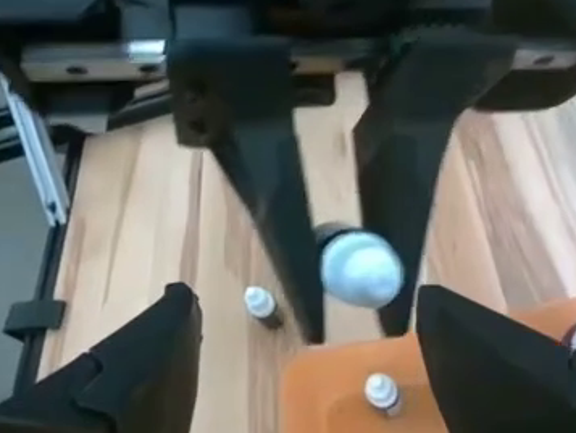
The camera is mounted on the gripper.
If the small bottle seen at 260,301 were pushed directly away from the white cap seen at 360,265, would it move to the right or left in the image?

Left

Turn this photo 90° to the right: does the small bottle seen at 260,301 end up above or below the white cap seen at 360,265?

Above

